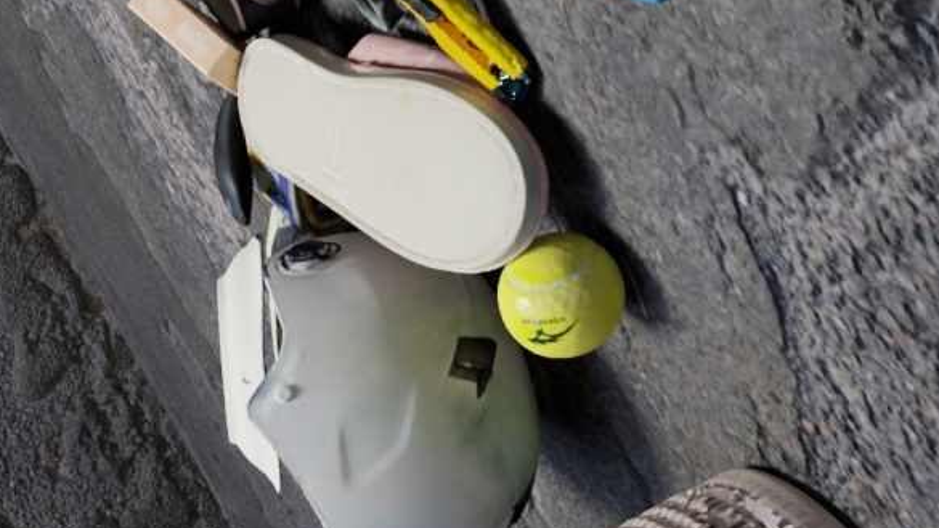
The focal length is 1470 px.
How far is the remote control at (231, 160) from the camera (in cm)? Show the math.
Opposite edges: (227, 94), (243, 226)
Real size across the line of sight ≈ 9.3 cm
Apparent size = √((243 − 227)² + (226 − 94)²) = 133 px
Depth = focal length × real size ÷ apparent size = 1470 × 9.3 ÷ 133 = 102.8 cm
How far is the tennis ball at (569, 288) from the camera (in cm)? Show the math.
Opposite edges: (495, 294), (626, 294)
Real size across the line of sight ≈ 6.8 cm
Apparent size = 626 − 495 = 131 px
Depth = focal length × real size ÷ apparent size = 1470 × 6.8 ÷ 131 = 76.3 cm
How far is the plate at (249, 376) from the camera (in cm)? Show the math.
Opposite edges: (254, 238), (274, 489)
Real size across the line of sight ≈ 16.9 cm
Apparent size = √((274 − 254)² + (489 − 238)²) = 252 px
Depth = focal length × real size ÷ apparent size = 1470 × 16.9 ÷ 252 = 98.6 cm
